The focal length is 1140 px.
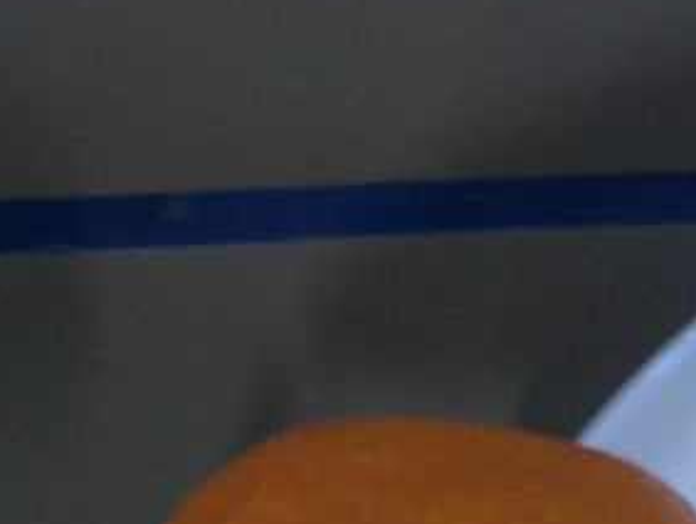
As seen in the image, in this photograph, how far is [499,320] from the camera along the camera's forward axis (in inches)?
8.69

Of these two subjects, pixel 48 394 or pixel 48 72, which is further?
pixel 48 394

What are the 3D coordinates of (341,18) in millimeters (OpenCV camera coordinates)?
(-1, -42, 197)

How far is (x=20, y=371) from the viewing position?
0.695 feet

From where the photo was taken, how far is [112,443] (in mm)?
220

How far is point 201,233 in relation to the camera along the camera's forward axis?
20.7 cm

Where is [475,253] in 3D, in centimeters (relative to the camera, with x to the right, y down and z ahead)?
(2.4, -0.2, 21.5)

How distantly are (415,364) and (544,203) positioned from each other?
3.9cm

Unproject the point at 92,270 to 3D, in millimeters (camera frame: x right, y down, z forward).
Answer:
(-46, 2, 207)

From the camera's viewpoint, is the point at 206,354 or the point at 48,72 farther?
the point at 206,354

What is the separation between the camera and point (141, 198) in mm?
203

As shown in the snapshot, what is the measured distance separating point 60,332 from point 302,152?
5.6 cm

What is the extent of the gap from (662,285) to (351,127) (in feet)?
0.23

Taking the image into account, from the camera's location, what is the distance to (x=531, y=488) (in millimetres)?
125

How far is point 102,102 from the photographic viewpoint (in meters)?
0.20

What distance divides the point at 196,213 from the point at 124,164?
0.01 metres

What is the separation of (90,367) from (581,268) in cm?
9.5

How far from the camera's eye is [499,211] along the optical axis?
0.21 metres

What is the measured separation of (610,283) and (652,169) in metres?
0.02

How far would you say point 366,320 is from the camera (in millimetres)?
217
